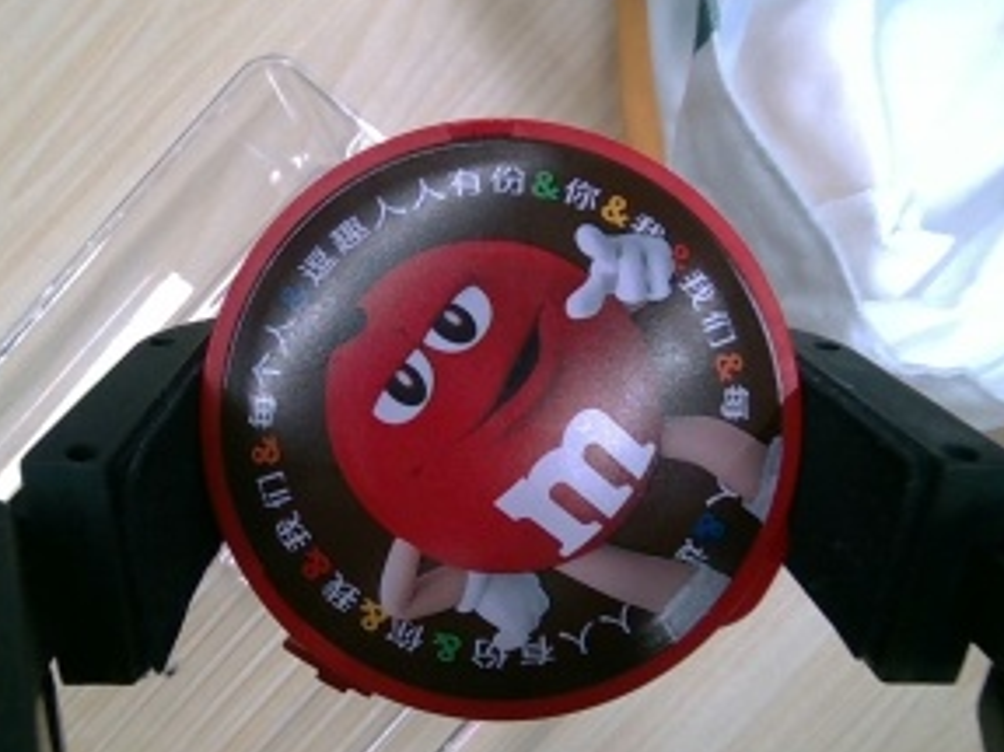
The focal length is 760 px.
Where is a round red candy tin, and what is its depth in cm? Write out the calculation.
Location: (502, 410)
Edge pixels: (204, 417), (795, 417)
Apparent size = 795 - 204 = 591 px
Physical size: about 6.4 cm
Depth = focal length * physical size / apparent size = 760 * 6.4 / 591 = 8.2 cm
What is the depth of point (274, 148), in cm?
27.7
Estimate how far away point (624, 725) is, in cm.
25.0
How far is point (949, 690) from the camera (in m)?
0.24
